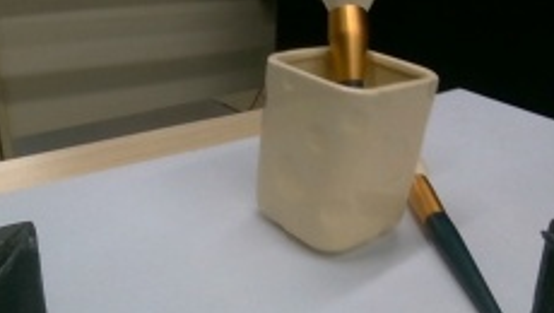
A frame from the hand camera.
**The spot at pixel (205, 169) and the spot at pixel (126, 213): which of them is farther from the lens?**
spot at pixel (205, 169)

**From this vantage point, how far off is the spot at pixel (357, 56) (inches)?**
13.4

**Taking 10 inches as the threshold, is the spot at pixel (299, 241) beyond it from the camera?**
yes

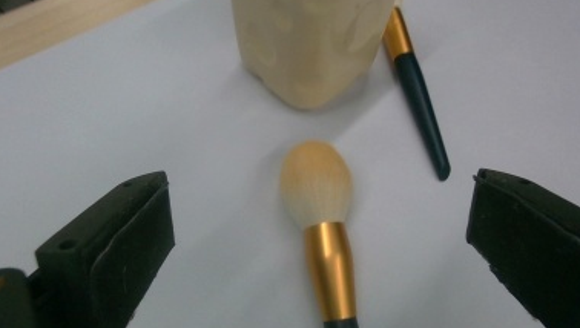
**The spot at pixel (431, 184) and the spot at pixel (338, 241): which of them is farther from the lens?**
spot at pixel (431, 184)

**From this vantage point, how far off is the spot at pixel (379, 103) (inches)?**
9.5

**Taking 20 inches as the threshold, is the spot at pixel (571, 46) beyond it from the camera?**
no

